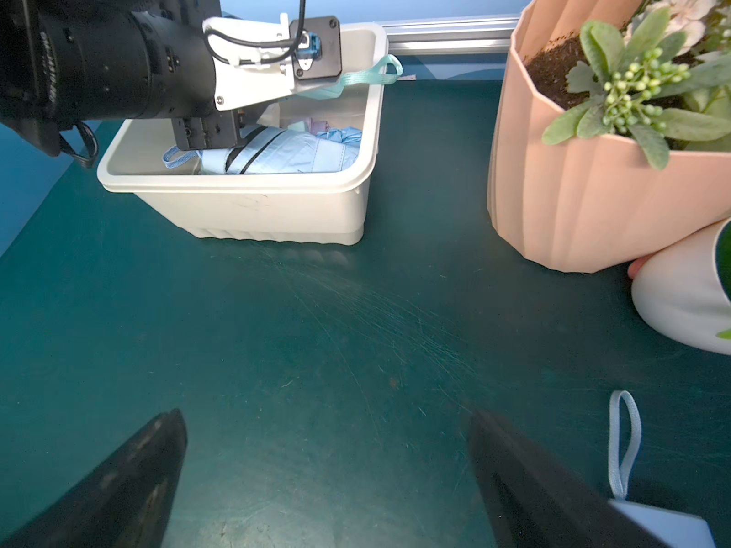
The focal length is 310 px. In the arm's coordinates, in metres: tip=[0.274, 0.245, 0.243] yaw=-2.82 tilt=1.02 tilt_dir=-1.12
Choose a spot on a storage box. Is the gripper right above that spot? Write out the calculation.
Storage box: pixel (296, 206)
Going straight down, the gripper lands at: (375, 451)
Error right in the image ≈ -0.057 m
Error up in the image ≈ 0.200 m
Image right, in the arm's axes = (cos(yaw), sin(yaw)) = (cos(-2.82), sin(-2.82)) = (-0.949, -0.316)
Image up, in the arm's axes = (-sin(yaw), cos(yaw)) = (0.316, -0.949)
Move = error right * image right + error up * image up = -0.057 * (-0.949, -0.316) + 0.200 * (0.316, -0.949) = (0.117, -0.172) m
Goal = tip + move = (0.274, 0.245) + (0.117, -0.172) = (0.391, 0.073) m
Distance to move = sqrt(0.117^2 + (-0.172)^2) = 0.208 m
Lined up (within 0.02 m)? 0.208 >= 0.02, so no
